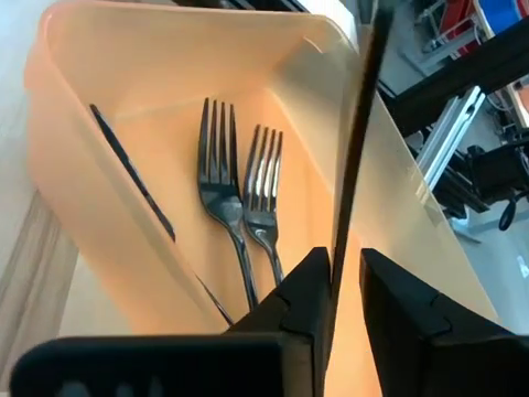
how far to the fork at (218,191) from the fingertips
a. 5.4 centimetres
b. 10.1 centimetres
b
